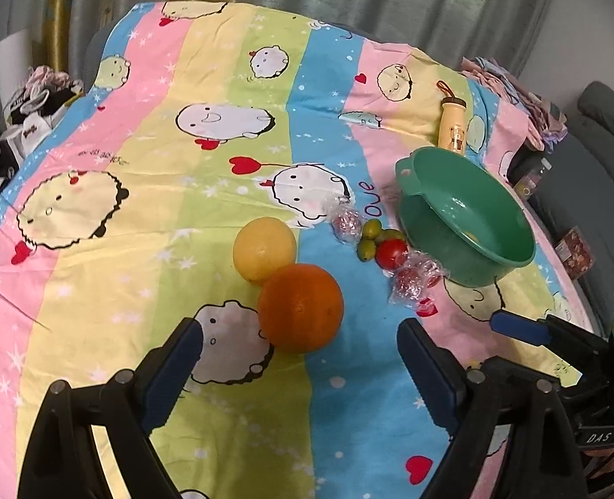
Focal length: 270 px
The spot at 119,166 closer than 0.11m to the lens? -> no
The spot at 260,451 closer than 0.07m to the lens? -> no
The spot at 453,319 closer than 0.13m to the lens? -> no
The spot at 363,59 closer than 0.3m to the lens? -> no
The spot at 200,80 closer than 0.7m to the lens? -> yes
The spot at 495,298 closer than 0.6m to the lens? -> yes
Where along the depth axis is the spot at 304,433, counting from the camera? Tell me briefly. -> Estimated at 0.152m.
